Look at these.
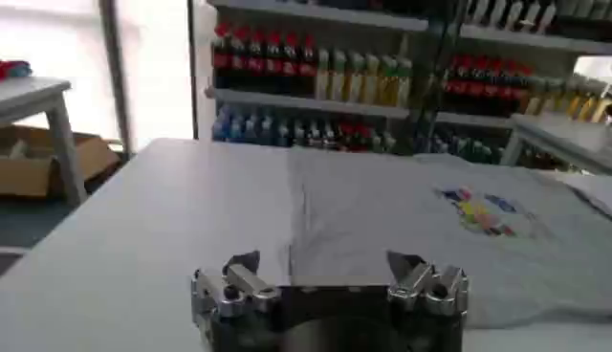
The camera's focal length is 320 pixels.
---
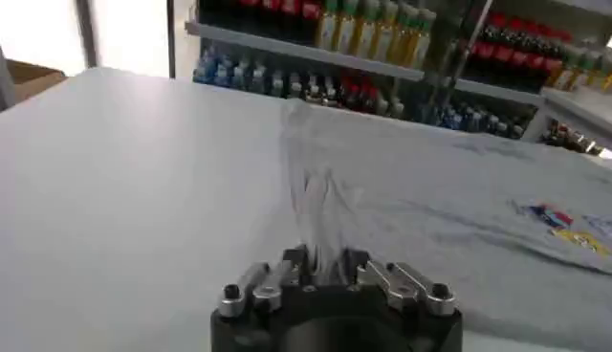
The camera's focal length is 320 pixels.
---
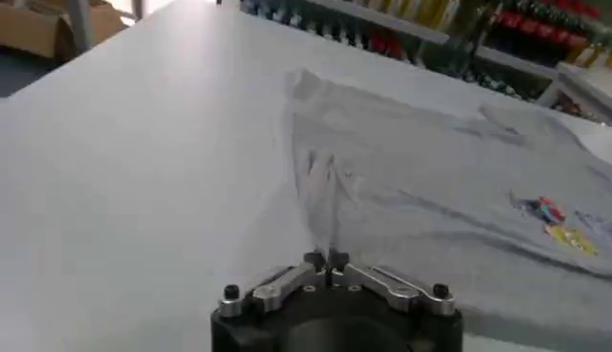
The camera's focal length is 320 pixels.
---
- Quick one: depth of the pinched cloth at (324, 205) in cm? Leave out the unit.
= 26
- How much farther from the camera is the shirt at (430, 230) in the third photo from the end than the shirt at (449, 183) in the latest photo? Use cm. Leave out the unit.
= 9
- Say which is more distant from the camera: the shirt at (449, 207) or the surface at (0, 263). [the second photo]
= shirt at (449, 207)
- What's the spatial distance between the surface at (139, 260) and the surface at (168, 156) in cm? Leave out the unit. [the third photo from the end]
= 25
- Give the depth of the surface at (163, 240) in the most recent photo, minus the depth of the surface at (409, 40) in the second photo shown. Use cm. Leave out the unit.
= -95
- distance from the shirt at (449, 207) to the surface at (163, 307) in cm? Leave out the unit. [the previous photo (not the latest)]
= 26
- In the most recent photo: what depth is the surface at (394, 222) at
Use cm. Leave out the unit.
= 27
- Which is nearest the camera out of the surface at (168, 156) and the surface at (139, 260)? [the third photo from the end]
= surface at (139, 260)
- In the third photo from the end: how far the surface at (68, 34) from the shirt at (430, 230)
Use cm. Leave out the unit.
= 220
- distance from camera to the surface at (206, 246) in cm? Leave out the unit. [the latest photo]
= 22
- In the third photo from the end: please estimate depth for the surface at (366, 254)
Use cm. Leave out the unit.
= 38
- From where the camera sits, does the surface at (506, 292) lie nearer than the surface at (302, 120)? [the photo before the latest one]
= yes
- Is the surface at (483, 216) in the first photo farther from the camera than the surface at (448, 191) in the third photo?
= yes
